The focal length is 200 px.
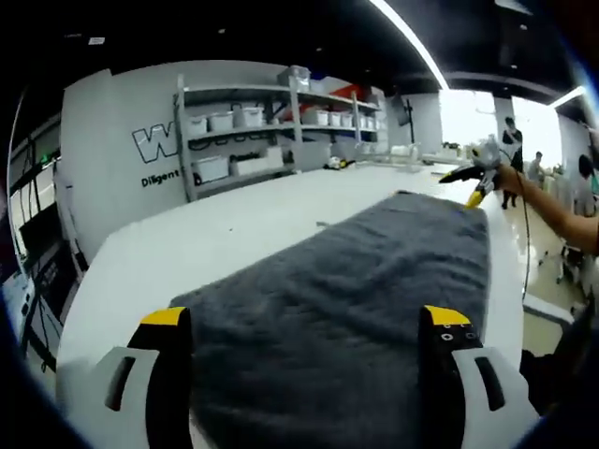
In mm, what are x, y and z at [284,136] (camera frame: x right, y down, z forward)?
(-326, -1464, 3067)

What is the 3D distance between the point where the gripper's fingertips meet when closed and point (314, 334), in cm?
7.4

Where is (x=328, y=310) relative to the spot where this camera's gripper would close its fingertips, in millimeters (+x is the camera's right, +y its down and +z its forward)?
(30, 42, 76)

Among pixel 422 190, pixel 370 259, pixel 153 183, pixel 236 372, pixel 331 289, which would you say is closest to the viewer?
pixel 236 372

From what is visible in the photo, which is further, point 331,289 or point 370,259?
point 370,259

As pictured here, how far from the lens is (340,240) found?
353 millimetres

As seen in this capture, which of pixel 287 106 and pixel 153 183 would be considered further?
pixel 287 106

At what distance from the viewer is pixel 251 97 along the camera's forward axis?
94.98 inches

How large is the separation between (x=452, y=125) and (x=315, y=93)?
3913 millimetres

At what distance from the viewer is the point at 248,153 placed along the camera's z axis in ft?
9.029

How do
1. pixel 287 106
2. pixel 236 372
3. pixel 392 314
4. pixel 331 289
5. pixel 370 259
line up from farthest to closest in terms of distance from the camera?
1. pixel 287 106
2. pixel 370 259
3. pixel 331 289
4. pixel 392 314
5. pixel 236 372

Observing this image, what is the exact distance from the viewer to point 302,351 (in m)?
0.154

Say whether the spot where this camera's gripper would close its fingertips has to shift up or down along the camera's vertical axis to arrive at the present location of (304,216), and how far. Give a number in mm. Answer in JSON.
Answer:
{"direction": "up", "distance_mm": 70}

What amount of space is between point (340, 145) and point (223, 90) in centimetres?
216.1

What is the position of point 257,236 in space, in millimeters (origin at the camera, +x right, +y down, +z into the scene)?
(-99, 26, 423)

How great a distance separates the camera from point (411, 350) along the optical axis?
5.17 inches

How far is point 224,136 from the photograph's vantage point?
243.2cm

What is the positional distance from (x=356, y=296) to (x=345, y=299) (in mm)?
13

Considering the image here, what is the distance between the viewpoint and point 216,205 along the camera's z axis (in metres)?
0.773

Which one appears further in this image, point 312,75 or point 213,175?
point 312,75

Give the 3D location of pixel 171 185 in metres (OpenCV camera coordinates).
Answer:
(-1.678, -0.491, 2.093)

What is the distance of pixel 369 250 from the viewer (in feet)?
1.006

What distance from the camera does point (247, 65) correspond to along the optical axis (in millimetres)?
2328

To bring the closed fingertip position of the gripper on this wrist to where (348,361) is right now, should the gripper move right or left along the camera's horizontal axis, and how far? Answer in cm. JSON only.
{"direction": "right", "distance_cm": 4.1}

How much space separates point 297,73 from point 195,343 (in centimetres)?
322.0

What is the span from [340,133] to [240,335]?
4.371 metres

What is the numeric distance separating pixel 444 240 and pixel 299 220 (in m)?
0.329
